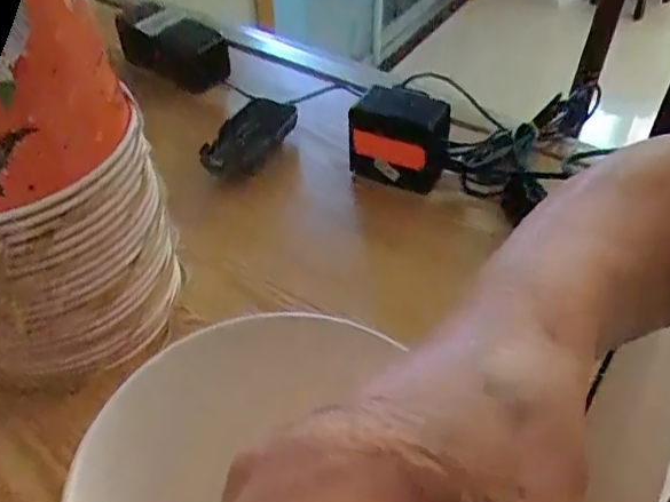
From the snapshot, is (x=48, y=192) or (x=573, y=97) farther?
(x=573, y=97)

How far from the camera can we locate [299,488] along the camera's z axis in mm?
119

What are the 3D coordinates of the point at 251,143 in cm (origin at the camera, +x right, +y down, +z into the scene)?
(-7.9, -10.2, 62.7)

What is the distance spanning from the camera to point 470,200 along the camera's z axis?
0.580 metres

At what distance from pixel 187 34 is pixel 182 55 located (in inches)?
0.91

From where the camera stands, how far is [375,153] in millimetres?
576

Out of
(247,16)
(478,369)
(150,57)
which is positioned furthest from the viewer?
(247,16)

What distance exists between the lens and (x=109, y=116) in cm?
38.2

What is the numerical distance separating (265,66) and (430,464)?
0.717m

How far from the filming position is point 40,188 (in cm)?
36.2

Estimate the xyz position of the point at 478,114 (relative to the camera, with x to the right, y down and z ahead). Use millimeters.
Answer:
(139, -132, 641)

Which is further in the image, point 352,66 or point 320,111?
point 352,66

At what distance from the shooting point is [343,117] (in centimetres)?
61.6

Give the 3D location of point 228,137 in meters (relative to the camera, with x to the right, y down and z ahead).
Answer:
(-0.102, -0.108, 0.635)

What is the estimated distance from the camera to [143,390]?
29.1 centimetres

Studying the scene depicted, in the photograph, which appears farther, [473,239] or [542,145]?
[542,145]

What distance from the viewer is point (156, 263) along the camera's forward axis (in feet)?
1.501

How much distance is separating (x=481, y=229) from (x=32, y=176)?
0.353 m

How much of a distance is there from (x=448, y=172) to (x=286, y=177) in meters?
0.152

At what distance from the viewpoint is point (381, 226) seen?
0.574 metres

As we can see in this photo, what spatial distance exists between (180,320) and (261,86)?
16.20 inches

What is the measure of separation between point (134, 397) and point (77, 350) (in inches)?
6.51

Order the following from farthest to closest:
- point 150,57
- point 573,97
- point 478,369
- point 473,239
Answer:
point 150,57 > point 573,97 > point 473,239 > point 478,369
